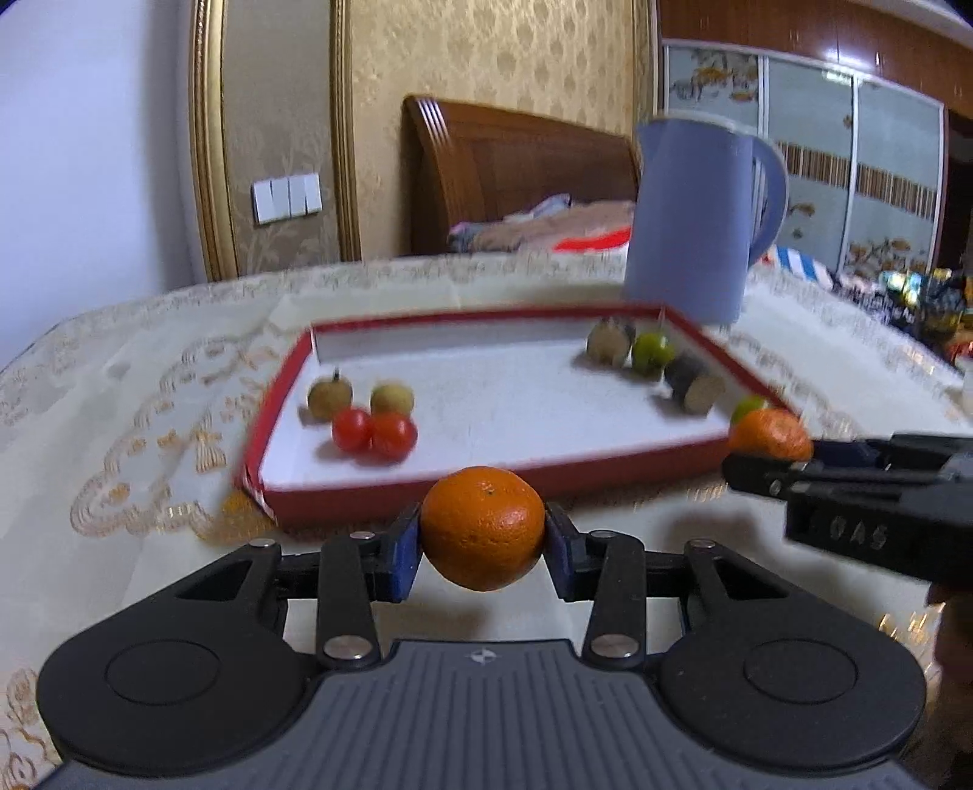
If the gripper always grabs whichever remaining object is closest to the camera, would it grab the red cherry tomato at (393, 431) earlier than the orange at (481, 519)? no
A helper must lay a rope straight from the camera to one object. Which requires the shortest rope, the red cherry tomato at (393, 431) or the orange at (481, 519)? the orange
